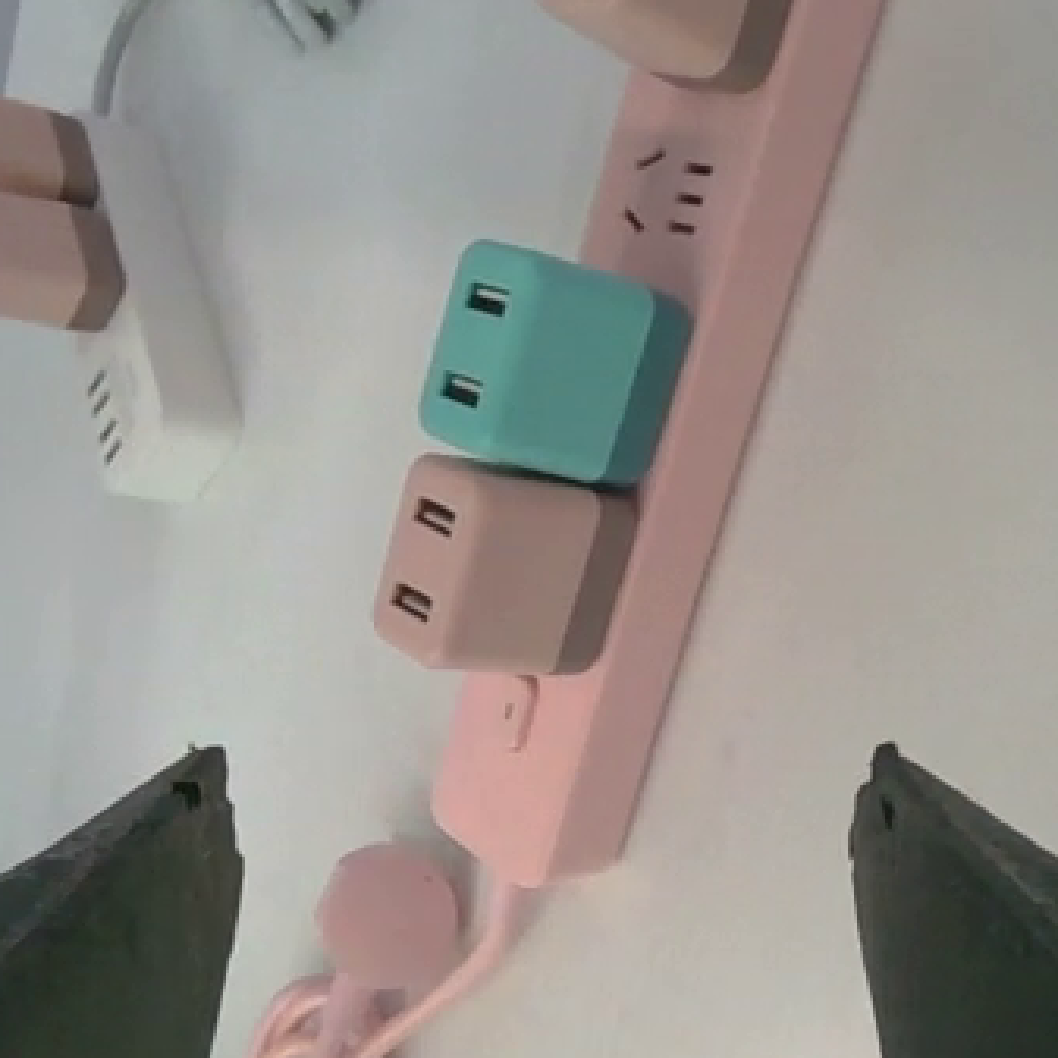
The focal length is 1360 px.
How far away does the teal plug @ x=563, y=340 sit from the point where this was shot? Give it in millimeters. That's 262 mm.
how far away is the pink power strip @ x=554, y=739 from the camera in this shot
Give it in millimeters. It's about 309 mm away.
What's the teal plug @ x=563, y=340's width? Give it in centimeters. About 4.9 cm across.
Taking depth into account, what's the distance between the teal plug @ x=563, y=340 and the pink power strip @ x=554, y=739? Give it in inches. Around 3.7 in, point to point.
